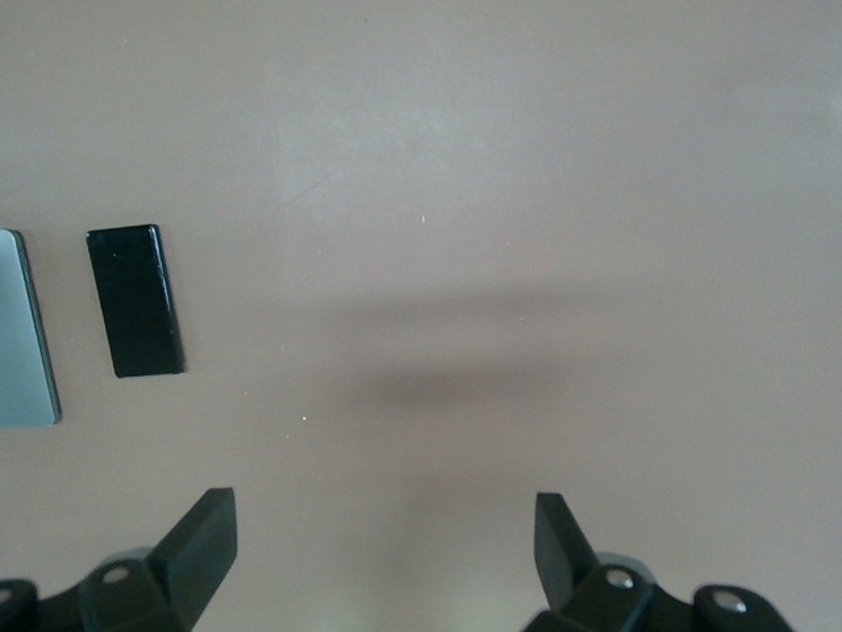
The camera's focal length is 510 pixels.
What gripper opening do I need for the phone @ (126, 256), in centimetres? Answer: 7.5 centimetres
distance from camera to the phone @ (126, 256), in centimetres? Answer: Around 51.7 centimetres.
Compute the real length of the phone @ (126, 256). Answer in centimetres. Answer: 15.5 centimetres, roughly.
